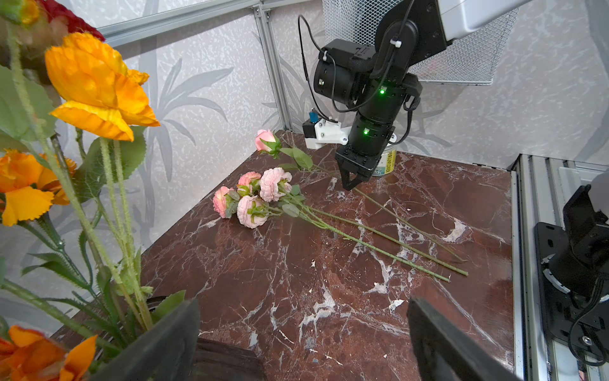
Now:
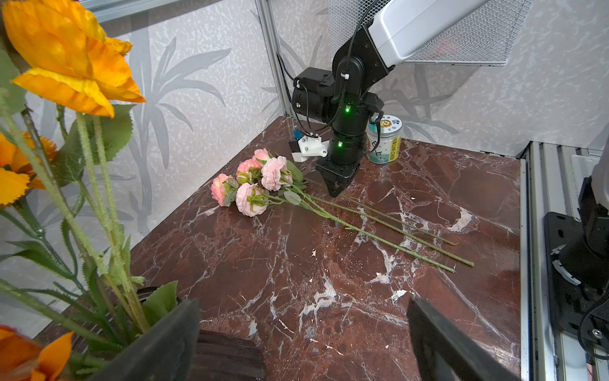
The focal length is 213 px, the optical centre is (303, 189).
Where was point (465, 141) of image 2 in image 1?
[458, 153]
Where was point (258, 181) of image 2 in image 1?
[258, 193]
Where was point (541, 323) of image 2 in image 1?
[534, 331]
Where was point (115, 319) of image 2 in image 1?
[125, 327]
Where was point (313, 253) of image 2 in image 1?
[312, 264]
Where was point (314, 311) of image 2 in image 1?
[314, 322]
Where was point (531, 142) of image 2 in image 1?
[520, 155]
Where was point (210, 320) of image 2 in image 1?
[212, 332]
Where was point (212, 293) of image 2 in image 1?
[213, 304]
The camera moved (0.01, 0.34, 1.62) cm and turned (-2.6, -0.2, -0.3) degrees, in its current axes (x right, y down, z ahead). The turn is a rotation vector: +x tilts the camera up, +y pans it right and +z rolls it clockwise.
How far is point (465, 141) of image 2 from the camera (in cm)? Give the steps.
Same point in image 1: (458, 153)
Lens distortion: small
With the camera's turn undone = (458, 153) rotated by (2.6, 0.2, 0.3) degrees = (461, 144)
Disparity in x = 461 - 465 = -4 px, too small to triangulate
Estimated depth ≈ 59.1 cm
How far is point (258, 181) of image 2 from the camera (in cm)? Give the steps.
Same point in image 1: (258, 193)
Lens distortion: small
With the camera's turn undone = (258, 193) rotated by (2.6, 0.2, 0.3) degrees = (259, 183)
Disparity in y = 183 - 181 = 2 px, too small to triangulate
Estimated depth ≈ 54.6 cm
